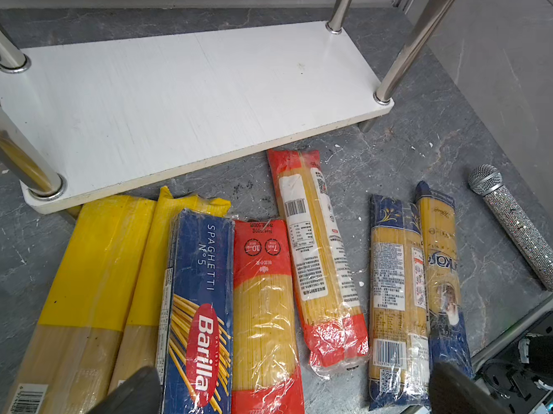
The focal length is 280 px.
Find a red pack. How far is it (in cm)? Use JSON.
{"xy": [267, 403], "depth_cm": 28.2}
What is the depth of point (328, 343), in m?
0.328
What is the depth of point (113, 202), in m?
0.322
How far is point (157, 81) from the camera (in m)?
0.356
